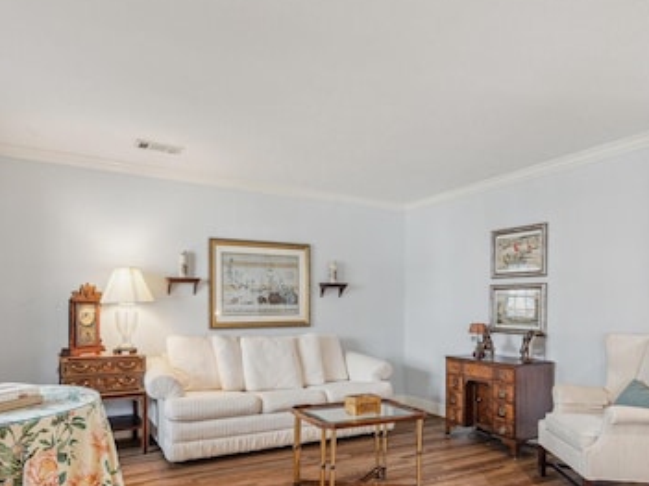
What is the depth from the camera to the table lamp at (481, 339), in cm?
448.8
